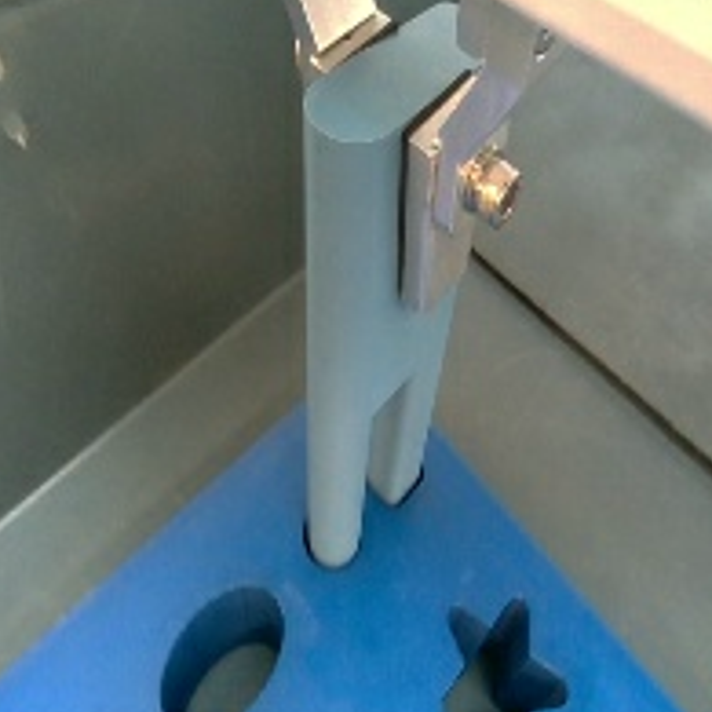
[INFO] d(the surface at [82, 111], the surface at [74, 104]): 0.3 cm
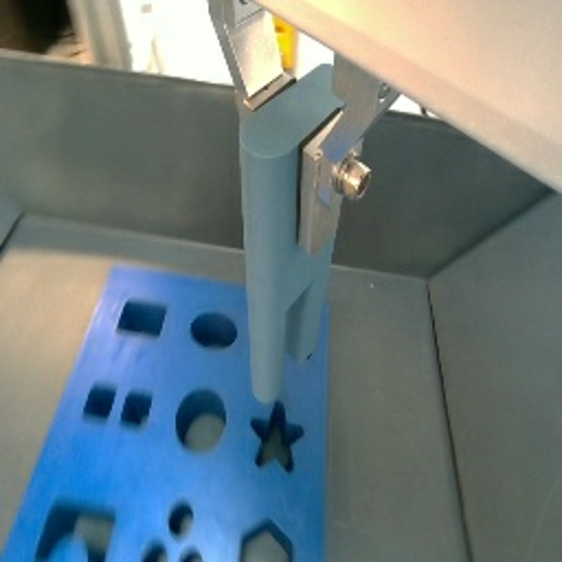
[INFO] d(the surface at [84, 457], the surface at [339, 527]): 22.0 cm
